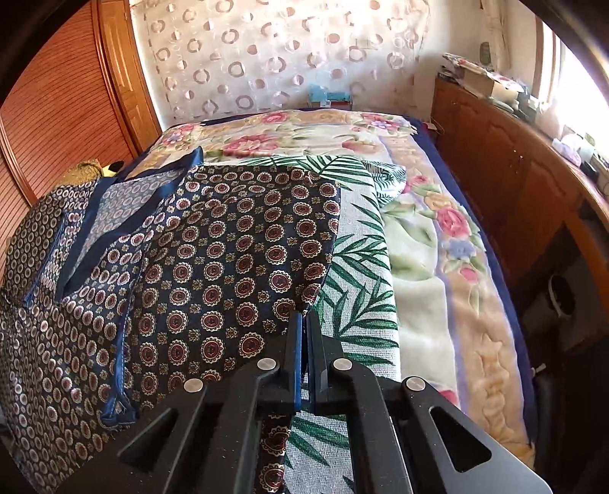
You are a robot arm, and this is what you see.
**How far is the point at (166, 139) from where the picture was taken (millimeters)?**
1074

**Give a pixel on the bed, and its distance along the optical axis in millimeters. Don't guess: give can't see it if it isn't shown.**
(418, 266), 470 mm

**Work out how far the patterned shirt at (229, 266) is from the camera's viewpoint. I need it in millimeters. Don't guess: give can't see it if it isn't shown.**
166

**distance the point at (235, 291) and the point at (143, 96)
I need it in millimeters.**
2391

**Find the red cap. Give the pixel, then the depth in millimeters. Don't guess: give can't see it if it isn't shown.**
can't see it

